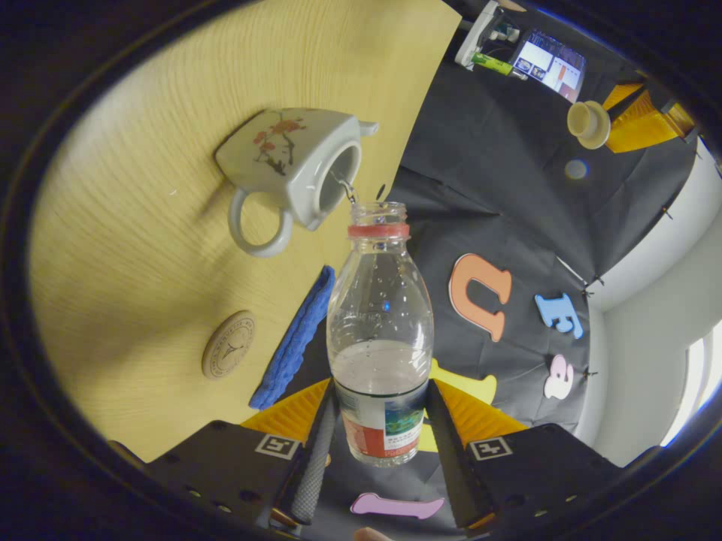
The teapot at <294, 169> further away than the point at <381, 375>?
no
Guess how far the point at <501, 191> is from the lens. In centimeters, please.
76.2 centimeters
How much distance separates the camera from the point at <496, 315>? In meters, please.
0.806 meters
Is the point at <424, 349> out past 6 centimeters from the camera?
yes
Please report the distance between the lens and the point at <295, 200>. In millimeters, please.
84 millimeters
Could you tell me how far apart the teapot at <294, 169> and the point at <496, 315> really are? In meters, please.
0.938 meters
